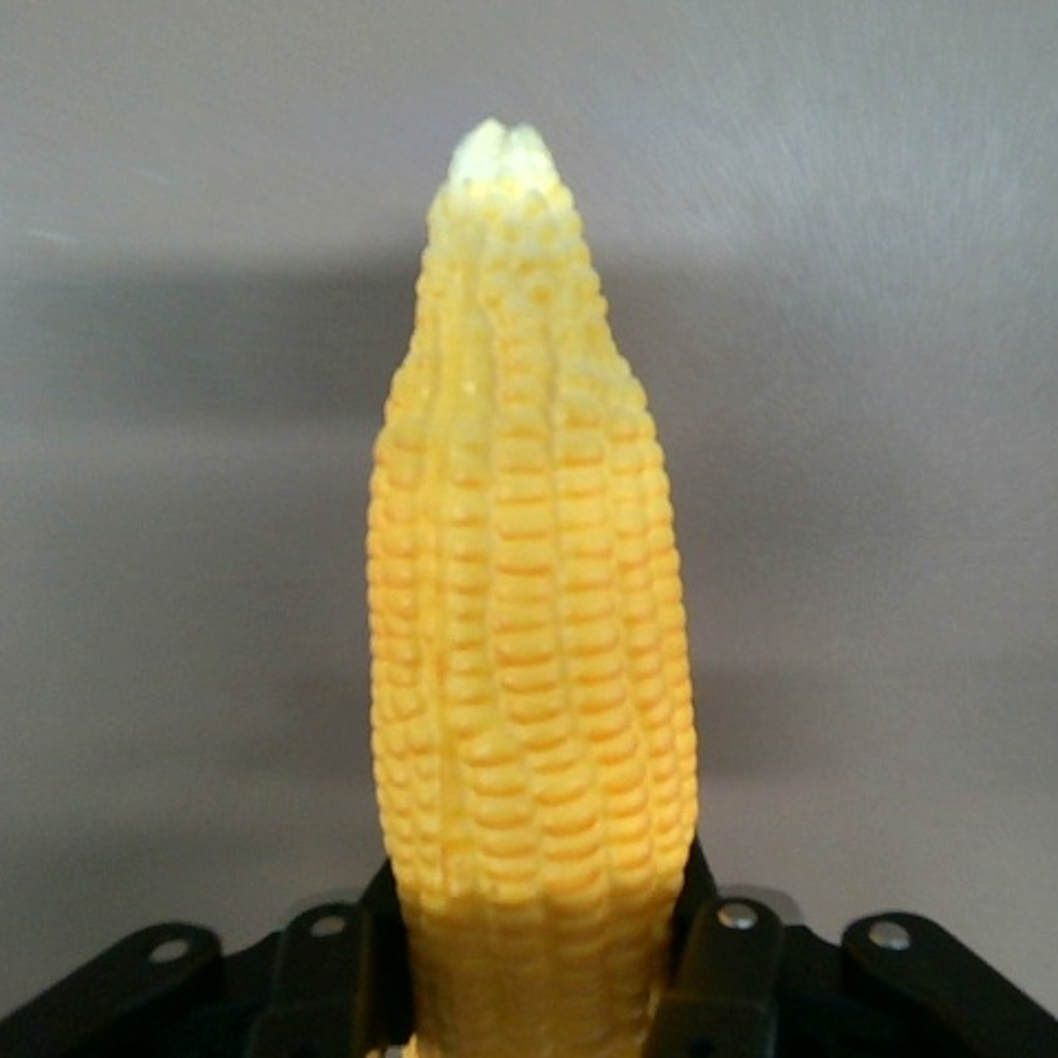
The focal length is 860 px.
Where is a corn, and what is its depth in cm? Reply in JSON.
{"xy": [530, 660], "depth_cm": 10.8}
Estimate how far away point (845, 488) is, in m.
0.170
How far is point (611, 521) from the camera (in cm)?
10.9
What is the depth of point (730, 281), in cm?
15.8
